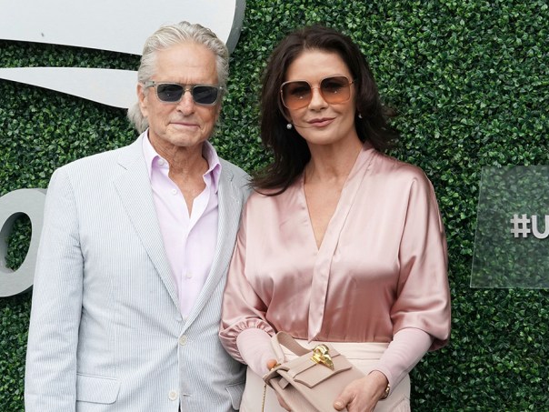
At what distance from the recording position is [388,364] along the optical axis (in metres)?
2.46

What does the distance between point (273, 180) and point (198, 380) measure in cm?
74

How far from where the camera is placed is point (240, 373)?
2.89 metres

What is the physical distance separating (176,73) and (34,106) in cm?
171

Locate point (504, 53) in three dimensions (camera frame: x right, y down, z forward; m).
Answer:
(0.99, -0.66, 3.58)

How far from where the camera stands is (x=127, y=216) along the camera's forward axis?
2716mm

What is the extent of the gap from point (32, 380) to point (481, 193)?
2019 millimetres

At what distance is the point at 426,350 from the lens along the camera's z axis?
2599 millimetres

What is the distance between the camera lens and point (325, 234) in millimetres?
2689

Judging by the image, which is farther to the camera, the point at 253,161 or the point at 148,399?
the point at 253,161

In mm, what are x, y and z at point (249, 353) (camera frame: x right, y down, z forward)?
(-79, 465, 2616)

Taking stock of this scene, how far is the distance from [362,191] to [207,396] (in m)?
0.85

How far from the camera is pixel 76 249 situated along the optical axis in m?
2.67

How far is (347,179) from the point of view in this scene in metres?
2.77

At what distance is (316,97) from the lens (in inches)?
107

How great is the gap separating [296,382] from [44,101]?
2.48m

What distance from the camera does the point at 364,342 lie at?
265 centimetres

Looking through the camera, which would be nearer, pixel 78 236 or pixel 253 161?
pixel 78 236

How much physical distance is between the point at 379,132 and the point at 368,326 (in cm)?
68

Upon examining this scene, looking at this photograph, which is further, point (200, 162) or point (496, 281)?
point (496, 281)

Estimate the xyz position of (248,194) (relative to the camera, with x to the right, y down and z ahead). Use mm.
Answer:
(-97, -44, 3093)
